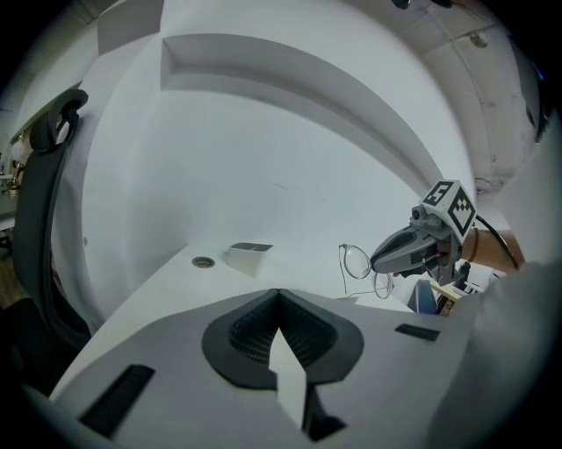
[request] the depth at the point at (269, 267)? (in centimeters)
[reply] 43.9 centimeters
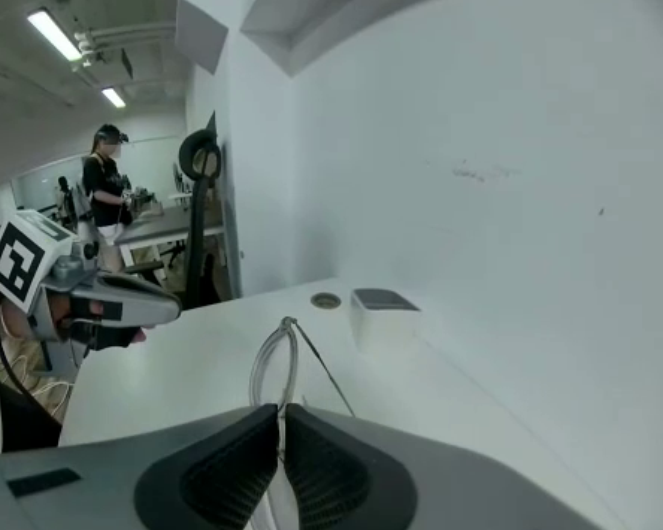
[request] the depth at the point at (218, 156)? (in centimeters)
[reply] 68.2 centimeters
